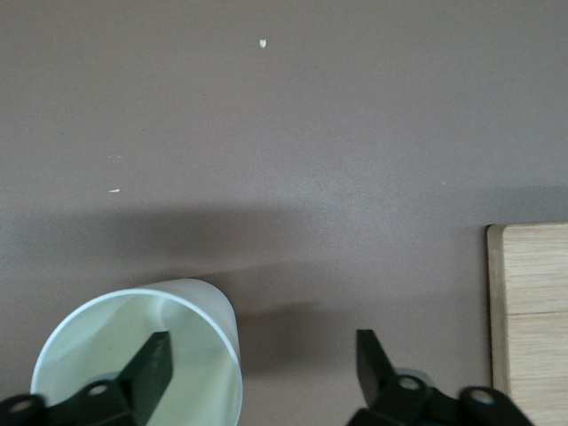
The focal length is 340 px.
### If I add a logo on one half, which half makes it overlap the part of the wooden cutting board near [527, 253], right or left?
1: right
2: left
1

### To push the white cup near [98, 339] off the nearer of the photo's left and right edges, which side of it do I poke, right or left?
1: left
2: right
2

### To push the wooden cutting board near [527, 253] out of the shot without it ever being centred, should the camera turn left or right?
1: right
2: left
2

